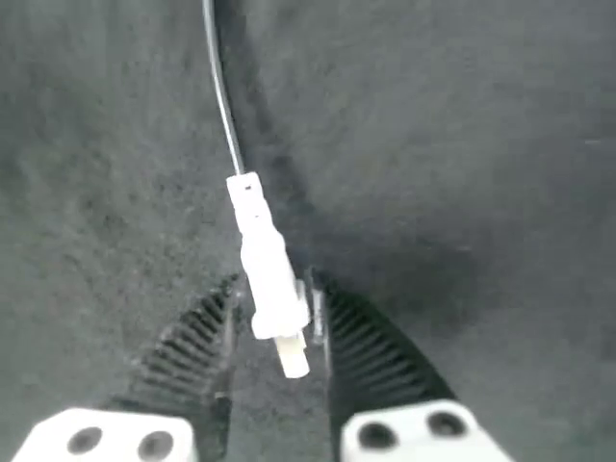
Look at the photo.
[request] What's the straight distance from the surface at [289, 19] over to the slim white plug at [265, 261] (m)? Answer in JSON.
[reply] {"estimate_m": 0.060}
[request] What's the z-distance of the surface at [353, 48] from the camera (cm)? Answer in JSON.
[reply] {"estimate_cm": 10.9}
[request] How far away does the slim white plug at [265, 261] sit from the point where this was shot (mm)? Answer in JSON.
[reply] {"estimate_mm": 111}
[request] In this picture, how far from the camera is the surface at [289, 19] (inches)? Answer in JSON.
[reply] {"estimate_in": 4.2}
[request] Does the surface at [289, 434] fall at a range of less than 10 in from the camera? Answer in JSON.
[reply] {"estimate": true}
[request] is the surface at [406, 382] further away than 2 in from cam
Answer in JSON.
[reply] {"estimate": true}
